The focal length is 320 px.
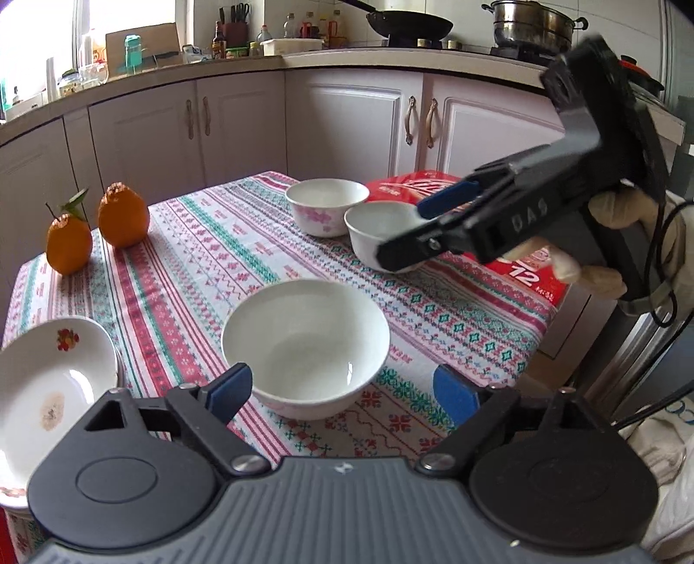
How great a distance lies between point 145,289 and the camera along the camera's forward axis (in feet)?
1.053

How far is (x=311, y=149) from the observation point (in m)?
1.172

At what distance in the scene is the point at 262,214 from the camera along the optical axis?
18.82 inches

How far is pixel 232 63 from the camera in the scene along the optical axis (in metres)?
0.869

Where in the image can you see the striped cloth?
(208, 260)

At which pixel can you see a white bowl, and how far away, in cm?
[306,347], 25.2 cm

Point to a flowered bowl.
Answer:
(326, 206)

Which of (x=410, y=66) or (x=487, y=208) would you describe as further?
(x=410, y=66)

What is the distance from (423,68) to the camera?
0.695 metres

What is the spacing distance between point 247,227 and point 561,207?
15.93 inches

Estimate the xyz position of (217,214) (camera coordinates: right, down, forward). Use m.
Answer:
(-0.203, -0.123, 0.481)

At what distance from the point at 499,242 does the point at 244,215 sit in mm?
427

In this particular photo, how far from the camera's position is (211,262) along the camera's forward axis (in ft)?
1.213

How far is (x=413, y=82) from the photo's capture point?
0.739 metres

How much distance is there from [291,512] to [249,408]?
0.192 meters

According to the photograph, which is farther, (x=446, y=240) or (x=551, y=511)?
(x=446, y=240)

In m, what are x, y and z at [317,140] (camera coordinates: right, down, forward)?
(-0.100, -0.568, 1.123)

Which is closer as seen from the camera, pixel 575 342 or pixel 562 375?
pixel 575 342

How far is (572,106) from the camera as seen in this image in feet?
0.427

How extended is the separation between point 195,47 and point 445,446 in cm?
170.7
